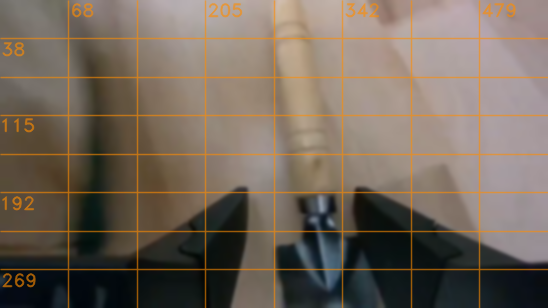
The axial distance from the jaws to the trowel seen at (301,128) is 0.9 cm.
